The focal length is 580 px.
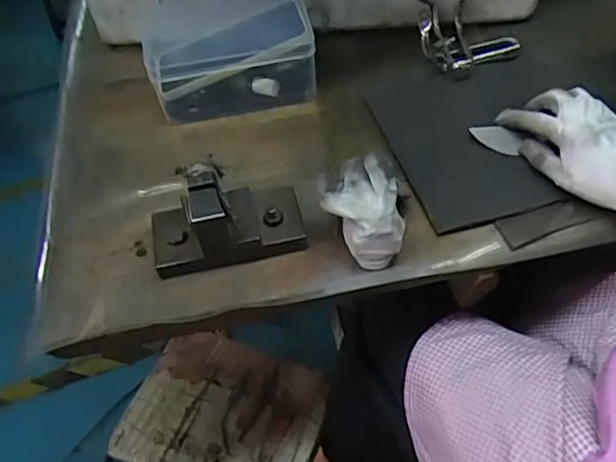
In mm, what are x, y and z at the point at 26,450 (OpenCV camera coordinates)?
(-588, 458, 1240)

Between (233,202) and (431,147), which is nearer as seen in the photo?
(233,202)

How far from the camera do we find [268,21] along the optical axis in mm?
677

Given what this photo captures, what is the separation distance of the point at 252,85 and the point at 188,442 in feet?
1.645

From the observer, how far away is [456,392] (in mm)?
528

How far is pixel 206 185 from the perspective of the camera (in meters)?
0.480

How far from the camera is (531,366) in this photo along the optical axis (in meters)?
0.511

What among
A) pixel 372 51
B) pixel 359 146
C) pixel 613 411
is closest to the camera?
pixel 613 411

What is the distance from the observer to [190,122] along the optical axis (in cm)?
65.6

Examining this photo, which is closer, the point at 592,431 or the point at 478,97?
the point at 592,431

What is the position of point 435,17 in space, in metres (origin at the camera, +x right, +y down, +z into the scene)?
(0.155, -0.261, 0.704)

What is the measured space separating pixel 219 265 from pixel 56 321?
14.0 centimetres

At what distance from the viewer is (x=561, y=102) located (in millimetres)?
536

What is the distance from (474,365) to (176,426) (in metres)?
0.474

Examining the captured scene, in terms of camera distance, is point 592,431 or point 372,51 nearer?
point 592,431

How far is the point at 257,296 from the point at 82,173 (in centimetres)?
23.8

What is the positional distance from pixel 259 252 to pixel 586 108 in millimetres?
329

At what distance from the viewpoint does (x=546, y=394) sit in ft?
1.572

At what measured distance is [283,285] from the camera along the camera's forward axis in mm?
504

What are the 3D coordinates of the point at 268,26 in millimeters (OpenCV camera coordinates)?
(-46, -240, 681)

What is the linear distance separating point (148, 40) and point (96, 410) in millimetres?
881

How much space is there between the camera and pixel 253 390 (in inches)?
34.58

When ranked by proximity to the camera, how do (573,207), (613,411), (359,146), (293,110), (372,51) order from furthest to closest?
(372,51)
(293,110)
(359,146)
(573,207)
(613,411)
